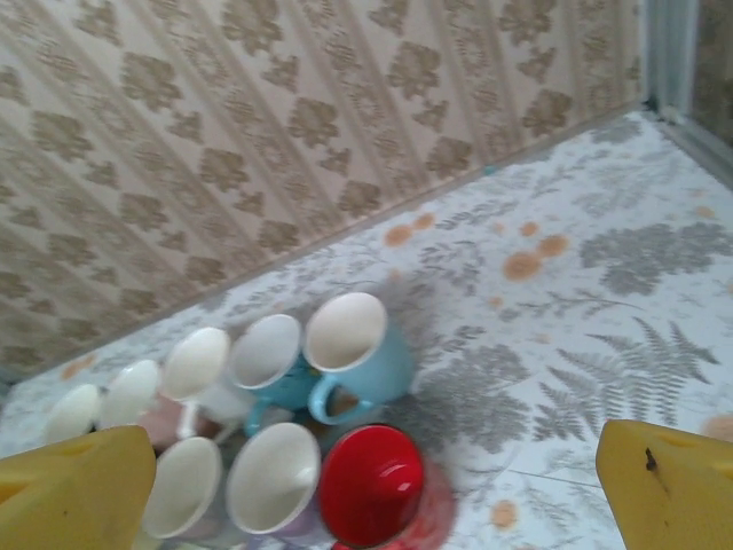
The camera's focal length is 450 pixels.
1. so is the purple mug at pixel (276, 470) left of the tool tip or what
(A) Yes (B) No
(A) Yes
2. how far left-right is the red mug at pixel (385, 497) relative to the hand
In mm, please.
Right 14 mm
3. how far ahead along the gripper direction is the red mug at pixel (385, 497)
(A) 198 mm (B) 91 mm
(A) 198 mm
